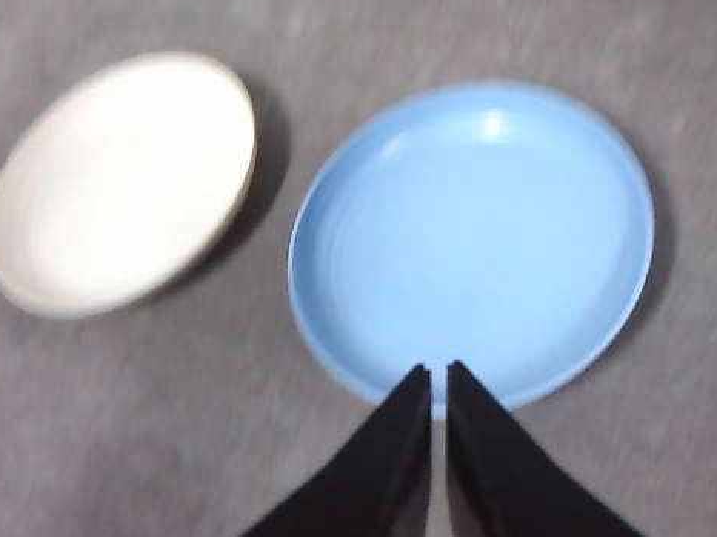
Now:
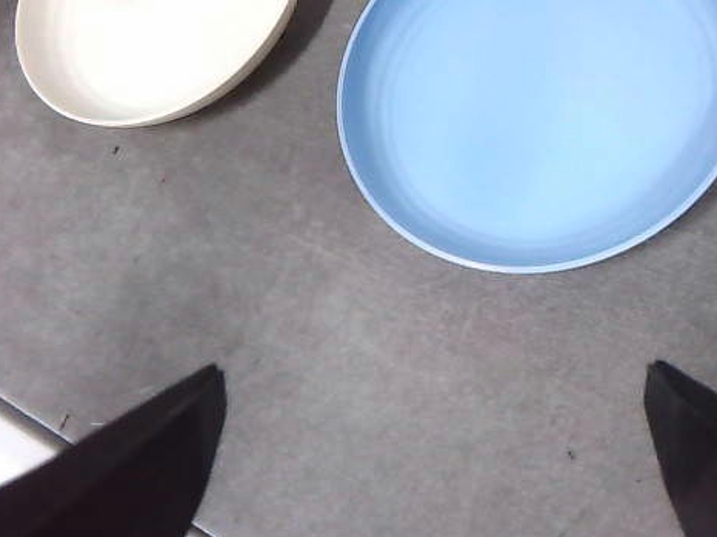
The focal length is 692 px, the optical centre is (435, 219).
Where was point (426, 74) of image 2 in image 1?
[372, 238]
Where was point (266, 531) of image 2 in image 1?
out of view
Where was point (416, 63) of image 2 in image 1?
[362, 229]
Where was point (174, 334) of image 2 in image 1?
[134, 513]
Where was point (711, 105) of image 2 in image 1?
[623, 245]
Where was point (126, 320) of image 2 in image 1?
[86, 504]
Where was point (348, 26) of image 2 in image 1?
[295, 205]
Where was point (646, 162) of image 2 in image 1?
[574, 300]
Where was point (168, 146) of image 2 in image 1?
[131, 325]
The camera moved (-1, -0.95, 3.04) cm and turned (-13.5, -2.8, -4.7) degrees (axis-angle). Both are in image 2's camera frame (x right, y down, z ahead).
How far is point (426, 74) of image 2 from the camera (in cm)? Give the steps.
Match in image 1: (372, 238)
Lens distortion: small
Without the rotation = (372, 238) rotated by (13.5, 2.8, 4.7) degrees = (410, 69)
Shift in x = 410 - 426 = -16 px
Pixels from centre = 410 - 435 = -25 px
Depth = (focal length × move right - pixels from centre × move ahead) / shift = (692 × (-1) - (-25) × 3.04) / (-16) = (-692 - (-76)) / (-16) = -616 / (-16) = 38.5 cm
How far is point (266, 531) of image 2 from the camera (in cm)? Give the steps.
Match in image 1: out of view, so can't triangulate
Estimated depth ≈ 32.5 cm
